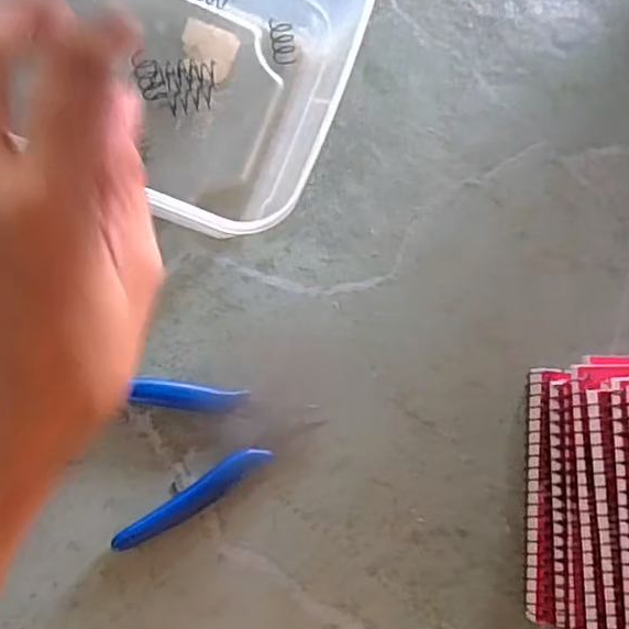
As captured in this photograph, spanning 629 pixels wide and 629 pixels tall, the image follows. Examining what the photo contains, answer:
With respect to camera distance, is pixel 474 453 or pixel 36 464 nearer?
pixel 36 464

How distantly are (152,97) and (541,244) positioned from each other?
232mm

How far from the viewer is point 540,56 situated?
1.442 feet

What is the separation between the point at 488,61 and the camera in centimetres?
43.1

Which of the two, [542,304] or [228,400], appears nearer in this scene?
[228,400]

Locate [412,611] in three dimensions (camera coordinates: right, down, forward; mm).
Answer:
(49, 156, 372)

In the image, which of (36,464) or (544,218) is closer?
(36,464)

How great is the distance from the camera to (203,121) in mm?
383

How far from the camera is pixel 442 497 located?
383 mm

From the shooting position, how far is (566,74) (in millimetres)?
441

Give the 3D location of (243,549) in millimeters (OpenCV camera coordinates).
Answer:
(-39, 123, 357)

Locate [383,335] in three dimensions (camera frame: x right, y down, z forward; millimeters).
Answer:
(35, 12, 391)

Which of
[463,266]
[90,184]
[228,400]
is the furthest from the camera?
[463,266]

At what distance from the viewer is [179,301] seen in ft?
1.207

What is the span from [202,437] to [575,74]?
0.305m

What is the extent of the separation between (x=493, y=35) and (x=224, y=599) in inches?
13.93

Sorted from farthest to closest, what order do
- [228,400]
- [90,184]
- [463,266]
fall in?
[463,266] > [228,400] > [90,184]

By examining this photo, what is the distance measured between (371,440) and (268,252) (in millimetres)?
116

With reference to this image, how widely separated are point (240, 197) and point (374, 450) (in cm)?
15.5

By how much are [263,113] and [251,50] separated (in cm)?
3.8

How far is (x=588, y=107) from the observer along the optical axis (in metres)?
0.442

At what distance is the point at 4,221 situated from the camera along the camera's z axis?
0.496ft

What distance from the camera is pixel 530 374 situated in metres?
0.403
